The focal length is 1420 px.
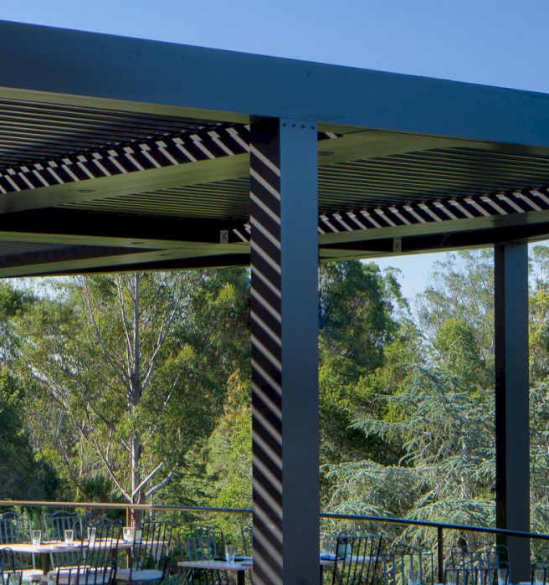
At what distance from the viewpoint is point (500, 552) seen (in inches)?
456

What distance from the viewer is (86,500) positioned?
27.3 m

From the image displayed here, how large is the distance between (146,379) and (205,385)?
1110 mm

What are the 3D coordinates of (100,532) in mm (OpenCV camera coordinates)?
(-1774, 2446, 14342)

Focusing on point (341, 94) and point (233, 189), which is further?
point (233, 189)

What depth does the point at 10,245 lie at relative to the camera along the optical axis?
44.8 feet

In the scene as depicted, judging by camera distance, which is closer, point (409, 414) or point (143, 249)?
point (143, 249)

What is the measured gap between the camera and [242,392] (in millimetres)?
26564

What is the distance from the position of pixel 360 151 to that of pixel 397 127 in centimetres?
68

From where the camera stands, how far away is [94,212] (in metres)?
11.5

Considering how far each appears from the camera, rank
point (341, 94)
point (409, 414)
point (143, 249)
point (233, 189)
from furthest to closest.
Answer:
point (409, 414), point (143, 249), point (233, 189), point (341, 94)

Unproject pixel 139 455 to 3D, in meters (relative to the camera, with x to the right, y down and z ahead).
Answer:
(-2.55, 3.07, 26.67)

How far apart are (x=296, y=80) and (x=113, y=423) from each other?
2058 cm

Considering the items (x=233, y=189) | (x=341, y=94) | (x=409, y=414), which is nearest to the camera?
(x=341, y=94)

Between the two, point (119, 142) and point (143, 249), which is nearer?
point (119, 142)

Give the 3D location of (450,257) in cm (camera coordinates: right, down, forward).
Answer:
(377, -74, 3071)

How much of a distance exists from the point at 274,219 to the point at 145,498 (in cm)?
2030

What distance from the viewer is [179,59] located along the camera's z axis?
680 cm

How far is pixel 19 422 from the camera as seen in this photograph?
27.7 metres

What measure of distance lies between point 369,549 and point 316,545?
530 cm

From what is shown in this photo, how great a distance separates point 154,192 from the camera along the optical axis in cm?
1036

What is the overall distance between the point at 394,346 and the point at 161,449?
4835 mm

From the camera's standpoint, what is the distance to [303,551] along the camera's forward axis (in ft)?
22.5
